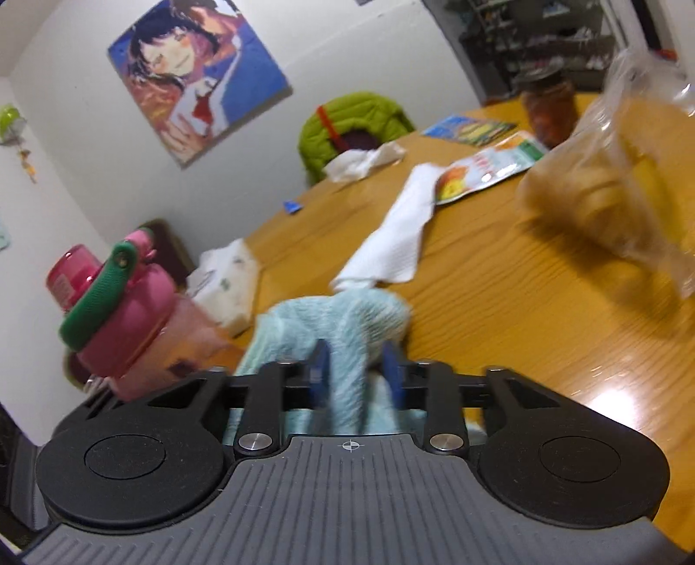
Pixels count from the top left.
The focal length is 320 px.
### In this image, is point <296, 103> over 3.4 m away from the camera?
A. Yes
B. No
B. No

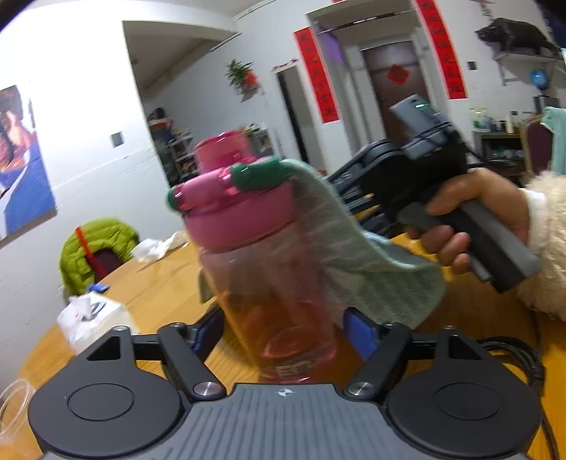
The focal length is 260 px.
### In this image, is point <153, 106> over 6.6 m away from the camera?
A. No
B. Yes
A. No

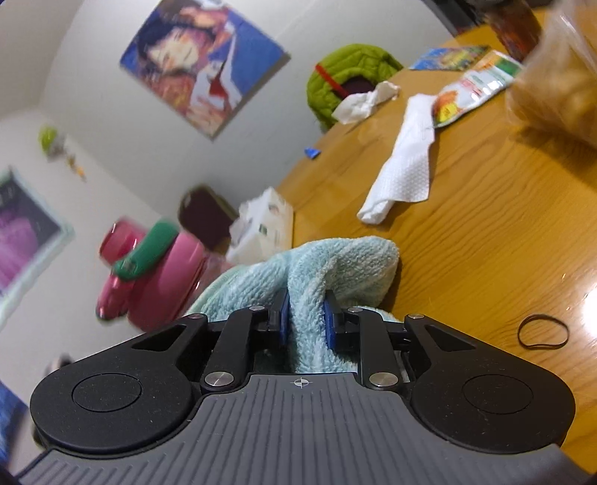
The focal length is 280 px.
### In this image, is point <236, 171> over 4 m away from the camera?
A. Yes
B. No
B. No

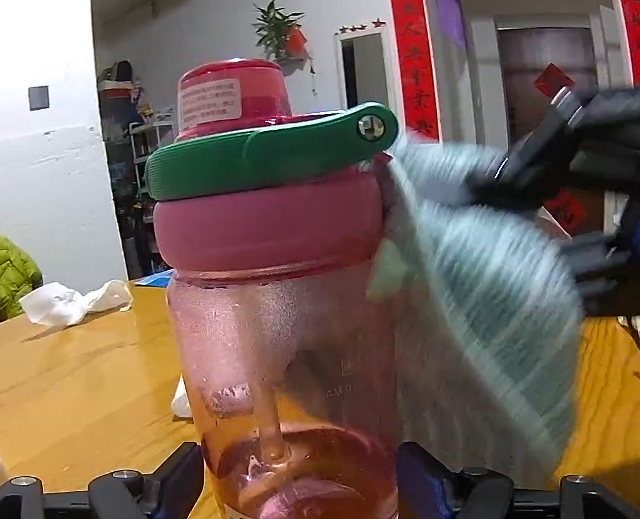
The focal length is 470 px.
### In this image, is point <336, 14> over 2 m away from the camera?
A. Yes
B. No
A. Yes

